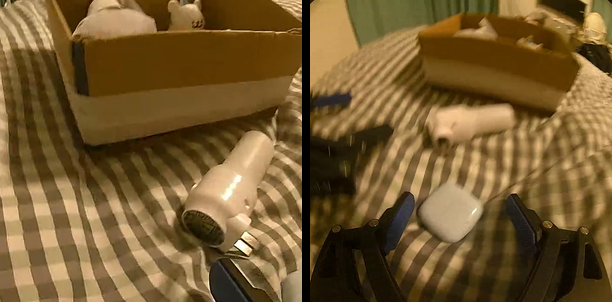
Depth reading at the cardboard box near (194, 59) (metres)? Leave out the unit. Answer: 0.172
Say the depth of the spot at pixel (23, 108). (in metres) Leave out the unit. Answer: 0.213
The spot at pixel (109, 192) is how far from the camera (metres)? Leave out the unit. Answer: 0.186
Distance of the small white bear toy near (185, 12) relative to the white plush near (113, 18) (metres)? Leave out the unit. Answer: 0.120
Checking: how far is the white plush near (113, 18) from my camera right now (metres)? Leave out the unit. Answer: 0.217
